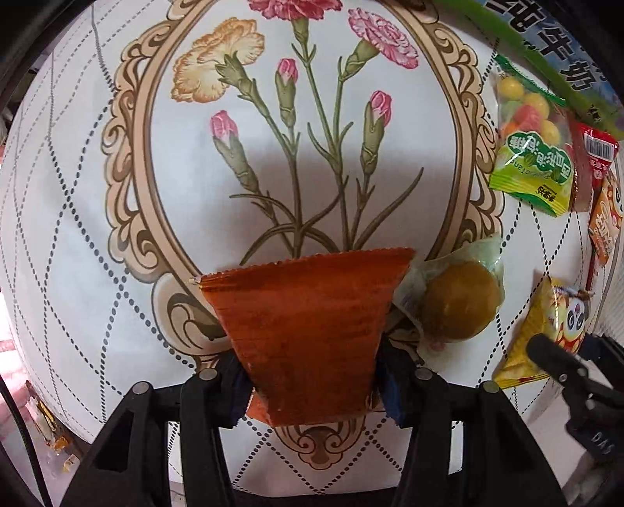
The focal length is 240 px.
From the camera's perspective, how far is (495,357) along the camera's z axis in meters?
0.121

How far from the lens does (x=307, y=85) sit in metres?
0.080

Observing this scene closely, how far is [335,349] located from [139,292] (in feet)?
0.292

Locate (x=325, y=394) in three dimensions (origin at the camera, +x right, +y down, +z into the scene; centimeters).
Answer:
(0.5, 5.2, 8.6)

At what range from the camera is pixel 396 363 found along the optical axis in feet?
0.262

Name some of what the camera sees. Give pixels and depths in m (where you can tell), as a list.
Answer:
- tablecloth (78, 218)
- orange-brown snack packet (308, 335): 0.076 m
- clear-wrapped round brown pastry (460, 300)

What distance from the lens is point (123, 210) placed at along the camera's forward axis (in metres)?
0.079

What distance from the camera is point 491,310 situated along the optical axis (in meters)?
0.089

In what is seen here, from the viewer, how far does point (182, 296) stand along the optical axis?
0.091m

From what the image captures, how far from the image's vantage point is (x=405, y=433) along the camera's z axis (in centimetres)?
12.2

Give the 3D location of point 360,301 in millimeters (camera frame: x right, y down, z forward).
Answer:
(15, 12, 74)

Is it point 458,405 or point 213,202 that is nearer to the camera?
point 458,405

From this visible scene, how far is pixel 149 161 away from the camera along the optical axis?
7.6 cm

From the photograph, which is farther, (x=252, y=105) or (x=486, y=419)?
(x=252, y=105)

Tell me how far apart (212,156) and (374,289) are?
0.249 ft

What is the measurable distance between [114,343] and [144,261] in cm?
5.3

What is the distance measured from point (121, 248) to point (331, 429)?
0.484 feet
